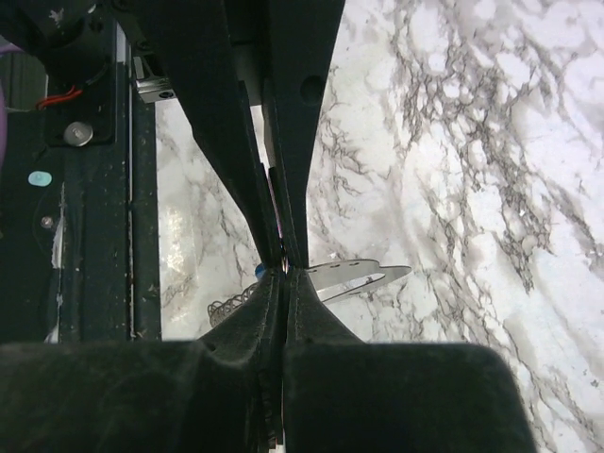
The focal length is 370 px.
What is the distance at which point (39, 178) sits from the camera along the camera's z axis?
382 mm

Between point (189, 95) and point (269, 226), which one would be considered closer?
point (189, 95)

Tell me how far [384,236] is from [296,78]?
30.6cm

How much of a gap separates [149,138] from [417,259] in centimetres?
32.3

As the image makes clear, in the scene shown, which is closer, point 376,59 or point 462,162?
point 462,162

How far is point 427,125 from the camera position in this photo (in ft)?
1.445

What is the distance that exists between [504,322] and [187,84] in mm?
388

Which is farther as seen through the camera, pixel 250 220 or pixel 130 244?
pixel 130 244

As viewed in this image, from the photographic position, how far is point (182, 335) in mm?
350

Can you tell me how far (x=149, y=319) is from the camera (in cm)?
35.5

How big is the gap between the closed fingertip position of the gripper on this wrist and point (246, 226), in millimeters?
245

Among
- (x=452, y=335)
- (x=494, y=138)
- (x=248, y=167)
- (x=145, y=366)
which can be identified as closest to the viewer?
(x=145, y=366)

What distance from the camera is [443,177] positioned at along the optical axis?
16.57 inches

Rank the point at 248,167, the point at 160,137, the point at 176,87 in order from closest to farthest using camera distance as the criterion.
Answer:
the point at 176,87
the point at 248,167
the point at 160,137

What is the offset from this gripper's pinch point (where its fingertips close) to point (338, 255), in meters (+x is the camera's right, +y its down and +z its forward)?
(0.041, 0.008, 0.236)

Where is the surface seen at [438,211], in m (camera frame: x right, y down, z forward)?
(0.147, -0.019, 0.408)

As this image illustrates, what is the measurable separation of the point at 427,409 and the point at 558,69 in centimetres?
60.2

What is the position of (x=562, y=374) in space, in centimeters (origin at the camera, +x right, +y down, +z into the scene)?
(25.7, 14.5, 36.5)

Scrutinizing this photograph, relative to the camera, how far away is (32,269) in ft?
1.168

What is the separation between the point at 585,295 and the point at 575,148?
0.181 metres

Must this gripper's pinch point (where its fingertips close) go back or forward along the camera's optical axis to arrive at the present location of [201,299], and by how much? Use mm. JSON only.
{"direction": "forward", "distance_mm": 212}

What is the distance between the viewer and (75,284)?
0.357m

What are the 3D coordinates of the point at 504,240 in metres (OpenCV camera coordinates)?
(0.219, 0.012, 0.403)

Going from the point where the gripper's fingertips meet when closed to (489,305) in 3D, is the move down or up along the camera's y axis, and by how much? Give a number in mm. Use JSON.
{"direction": "down", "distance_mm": 59}

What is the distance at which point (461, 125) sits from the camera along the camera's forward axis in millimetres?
445

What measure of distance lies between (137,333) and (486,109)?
46.9 cm

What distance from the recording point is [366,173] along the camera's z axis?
0.416 meters
